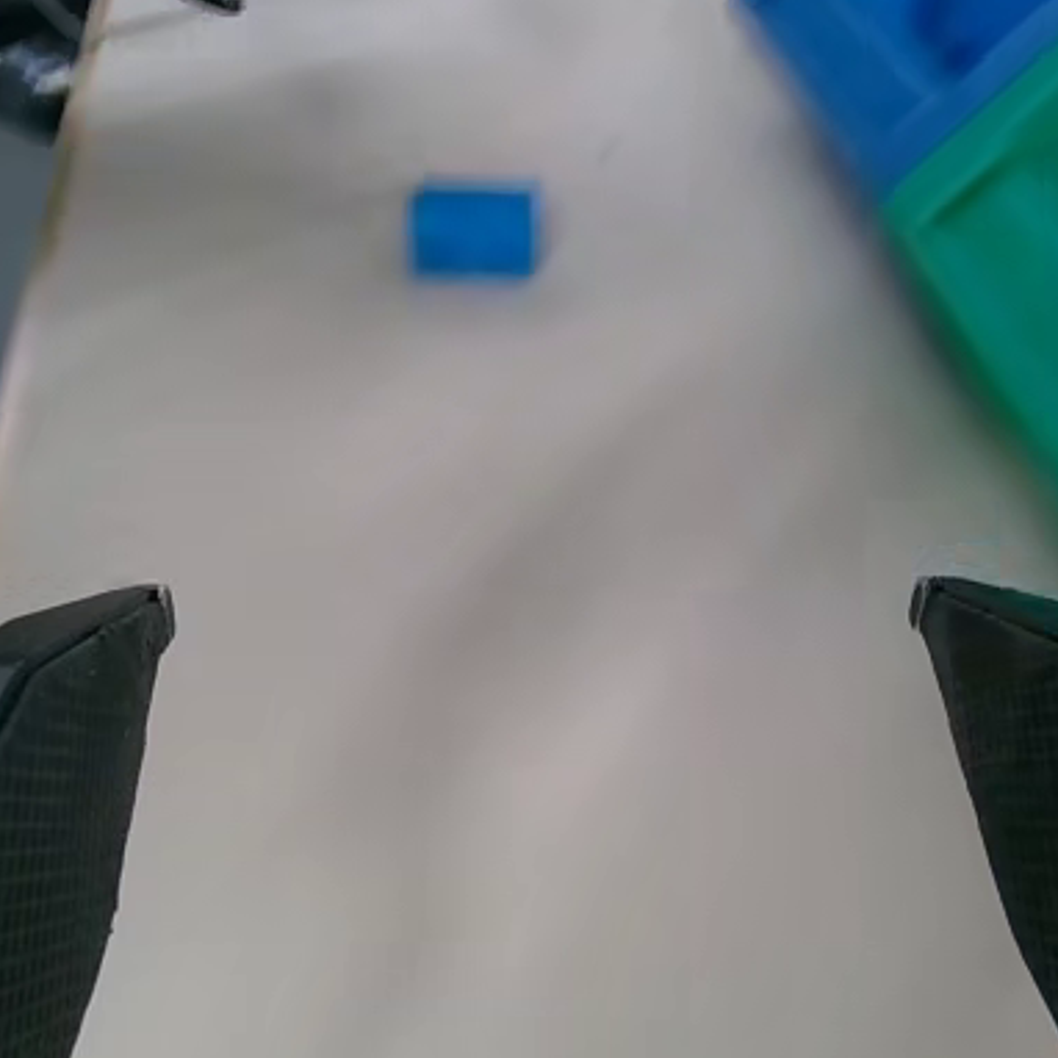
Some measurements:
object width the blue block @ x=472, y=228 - 31 mm
